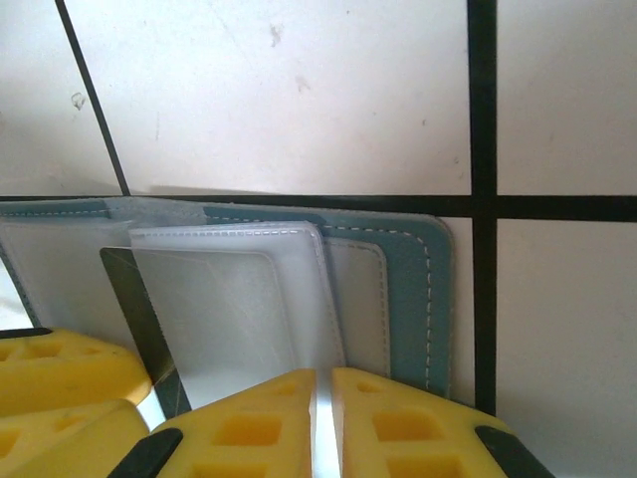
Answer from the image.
Question: Am I right that point (61,227) is closer to the camera than point (344,143), or not? Format: JSON
Answer: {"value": false}

Question: Am I right that point (221,331) is closer to the camera than point (523,402), or not? Format: JSON
Answer: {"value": false}

Question: Am I right that point (410,157) is closer to the camera than point (75,401), or not? Format: JSON
Answer: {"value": true}

